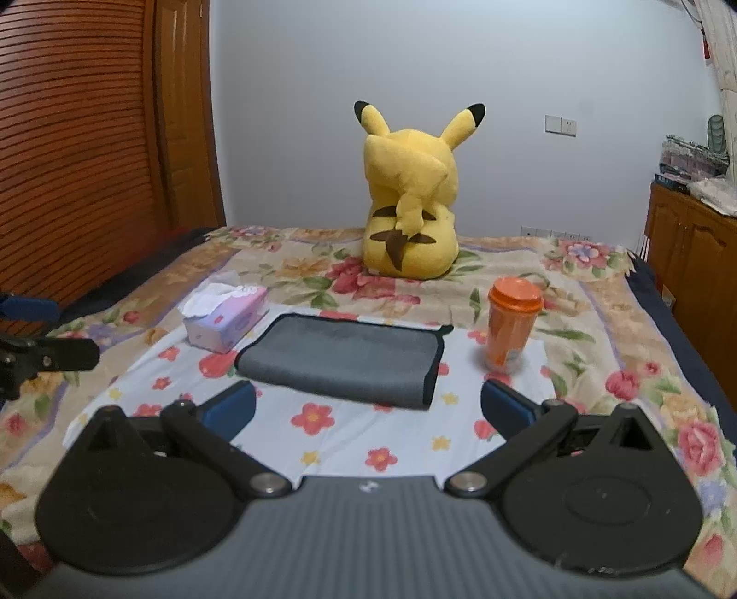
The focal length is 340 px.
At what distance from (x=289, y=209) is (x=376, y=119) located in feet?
4.046

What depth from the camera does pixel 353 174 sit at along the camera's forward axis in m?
1.760

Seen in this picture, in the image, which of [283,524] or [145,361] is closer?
[283,524]

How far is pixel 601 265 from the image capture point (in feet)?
2.760

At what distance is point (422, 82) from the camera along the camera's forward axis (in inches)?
56.38

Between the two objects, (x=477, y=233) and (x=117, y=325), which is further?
(x=477, y=233)

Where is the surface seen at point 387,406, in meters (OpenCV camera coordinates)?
(0.022, 0.140, 0.445)

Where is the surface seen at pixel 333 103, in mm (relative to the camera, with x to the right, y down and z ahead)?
(-200, -1053, 1582)

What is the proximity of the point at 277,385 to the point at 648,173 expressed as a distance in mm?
1996

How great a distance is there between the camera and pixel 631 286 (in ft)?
2.450

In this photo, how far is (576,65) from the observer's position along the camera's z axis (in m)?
1.159

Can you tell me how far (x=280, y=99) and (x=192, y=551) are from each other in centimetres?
203.5

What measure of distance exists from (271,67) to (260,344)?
175.3 cm

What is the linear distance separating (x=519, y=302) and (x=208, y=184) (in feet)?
6.509

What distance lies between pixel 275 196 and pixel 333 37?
3.284 feet

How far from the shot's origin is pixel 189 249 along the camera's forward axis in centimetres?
95.0

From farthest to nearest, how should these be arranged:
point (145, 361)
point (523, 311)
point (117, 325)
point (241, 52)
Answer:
point (241, 52)
point (117, 325)
point (145, 361)
point (523, 311)

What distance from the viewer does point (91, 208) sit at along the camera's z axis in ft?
2.202

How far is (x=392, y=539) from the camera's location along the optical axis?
4.2cm

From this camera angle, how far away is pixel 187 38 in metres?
1.292

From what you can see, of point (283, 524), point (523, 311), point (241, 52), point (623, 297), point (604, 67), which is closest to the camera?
point (283, 524)

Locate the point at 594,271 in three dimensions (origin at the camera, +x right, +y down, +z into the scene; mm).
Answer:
(642, -89, 827)

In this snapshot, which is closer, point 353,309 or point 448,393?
point 448,393
